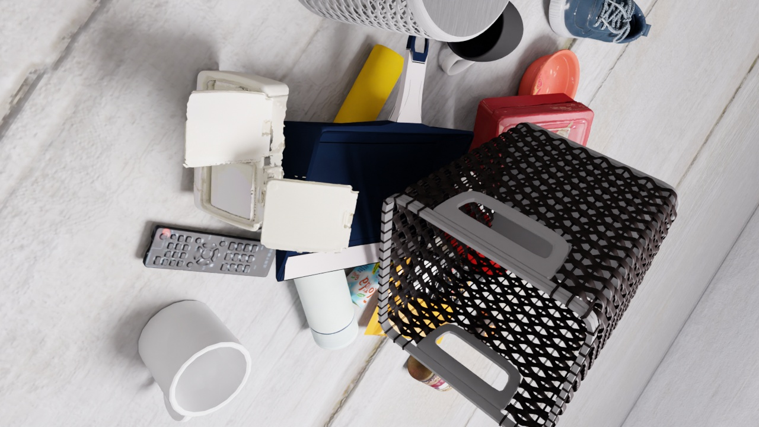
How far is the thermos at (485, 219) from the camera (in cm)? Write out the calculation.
Edge pixels: (472, 203), (487, 275)
Physical size across the view ≈ 12.1 cm
Apparent size = √((487 - 472)² + (275 - 203)²) = 74 px
Focal length ≈ 540 px
Distance from the camera = focal length · physical size / apparent size = 540 · 12.1 / 74 = 88.3 cm
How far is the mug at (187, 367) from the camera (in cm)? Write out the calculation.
Edge pixels: (169, 305), (221, 407)
Physical size across the view ≈ 12.7 cm
Apparent size = √((221 - 169)² + (407 - 305)²) = 114 px
Distance from the camera = focal length · physical size / apparent size = 540 · 12.7 / 114 = 60.2 cm
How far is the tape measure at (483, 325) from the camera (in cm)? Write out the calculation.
Edge pixels: (490, 313), (480, 339)
Physical size across the view ≈ 5.5 cm
Apparent size = √((490 - 480)² + (339 - 313)²) = 28 px
Distance from the camera = focal length · physical size / apparent size = 540 · 5.5 / 28 = 106.1 cm
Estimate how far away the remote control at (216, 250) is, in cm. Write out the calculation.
Edge pixels: (148, 245), (274, 257)
Physical size across the view ≈ 14.1 cm
Apparent size = √((274 - 148)² + (257 - 245)²) = 127 px
Distance from the camera = focal length · physical size / apparent size = 540 · 14.1 / 127 = 60.0 cm
